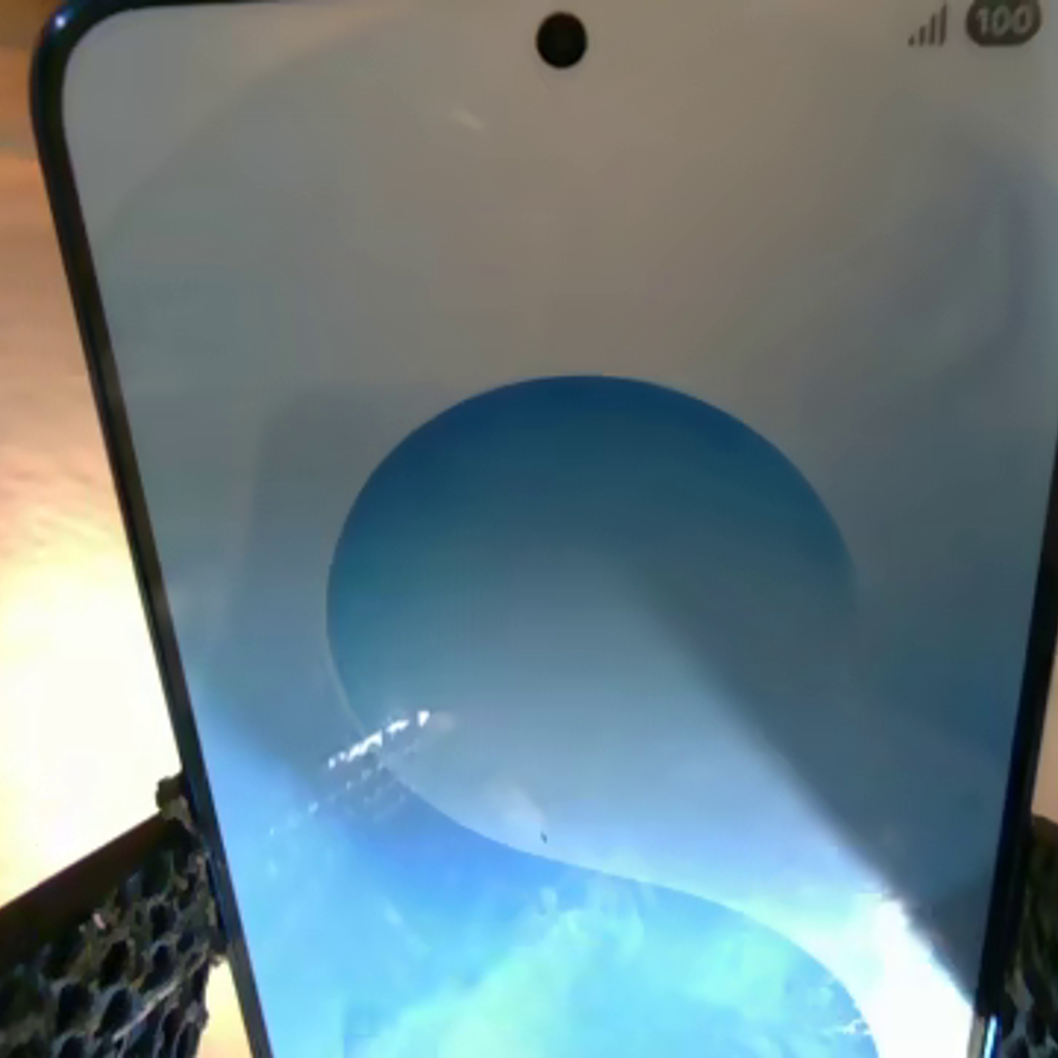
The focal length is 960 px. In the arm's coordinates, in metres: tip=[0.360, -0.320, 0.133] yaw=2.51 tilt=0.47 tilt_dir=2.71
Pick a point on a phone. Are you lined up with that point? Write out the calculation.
Phone: at (592, 289)
Spot straight below the gripper: (599, 868)
Gap right in the image ≈ -0.003 m
Gap up in the image ≈ 0.056 m
Image right, in the arm's axes = (cos(yaw), sin(yaw)) = (cos(2.51), sin(2.51)) = (-0.807, 0.590)
Image up, in the arm's axes = (-sin(yaw), cos(yaw)) = (-0.590, -0.807)
Move = gap right × image right + gap up × image up = -0.003 × (-0.807, 0.590) + 0.056 × (-0.590, -0.807) = (-0.031, -0.047) m
Goal = tip + move = (0.360, -0.320) + (-0.031, -0.047) = (0.329, -0.367) m
Length of the move = √((-0.031)² + (-0.047)²) = 0.056 m
Lined up (within 0.02 m)? 0.056 ≥ 0.02, so no
